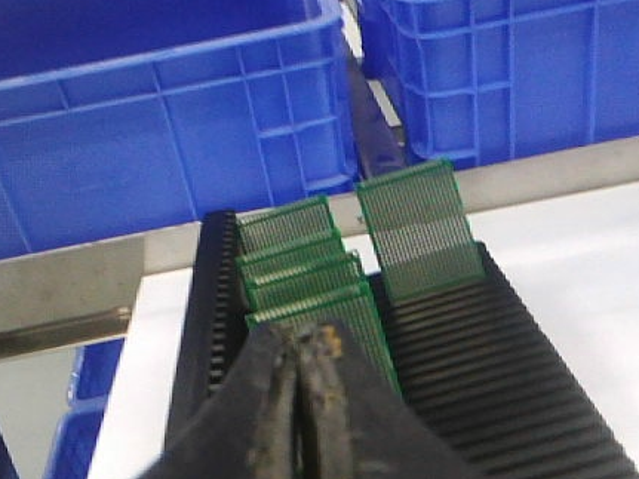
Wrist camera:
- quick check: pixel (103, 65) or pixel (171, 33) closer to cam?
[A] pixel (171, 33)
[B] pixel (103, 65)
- [B]
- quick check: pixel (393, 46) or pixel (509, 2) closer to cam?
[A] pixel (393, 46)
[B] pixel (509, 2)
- [B]
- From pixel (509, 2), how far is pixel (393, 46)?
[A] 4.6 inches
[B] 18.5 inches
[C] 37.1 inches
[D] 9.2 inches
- [A]
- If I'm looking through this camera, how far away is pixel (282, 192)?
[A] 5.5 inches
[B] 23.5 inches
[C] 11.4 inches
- [B]
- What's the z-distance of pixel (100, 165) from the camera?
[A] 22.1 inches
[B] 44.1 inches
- [A]
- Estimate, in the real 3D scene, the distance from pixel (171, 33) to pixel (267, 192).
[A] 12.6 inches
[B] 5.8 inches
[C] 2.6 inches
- [A]
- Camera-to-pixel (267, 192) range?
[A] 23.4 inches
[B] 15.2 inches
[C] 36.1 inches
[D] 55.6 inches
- [A]
